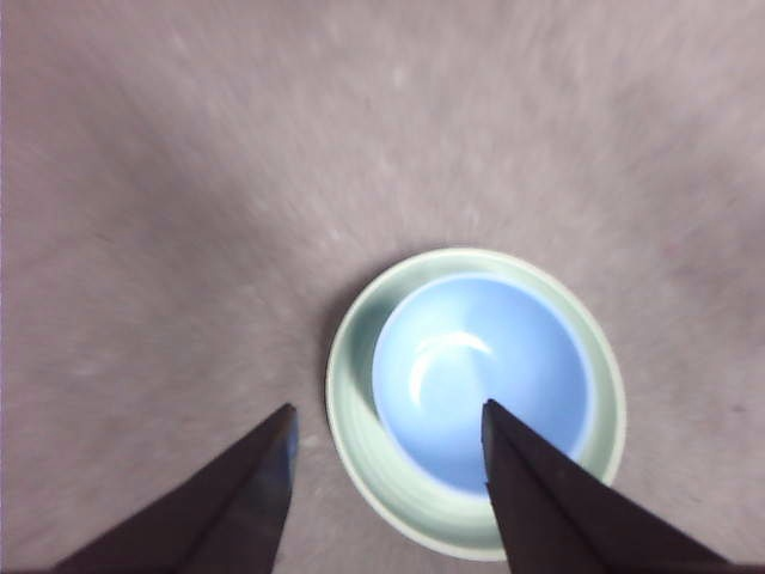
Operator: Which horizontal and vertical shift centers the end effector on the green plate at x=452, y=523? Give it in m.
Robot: 0.04 m right and 0.19 m down
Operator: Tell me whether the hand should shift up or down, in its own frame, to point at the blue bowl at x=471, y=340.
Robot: down
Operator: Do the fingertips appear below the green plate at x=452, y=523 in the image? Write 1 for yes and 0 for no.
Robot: 0
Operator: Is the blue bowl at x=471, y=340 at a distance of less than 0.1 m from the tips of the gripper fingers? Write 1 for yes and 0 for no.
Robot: 0
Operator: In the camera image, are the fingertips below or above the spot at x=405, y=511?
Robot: above
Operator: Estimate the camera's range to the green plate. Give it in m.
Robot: 0.34 m
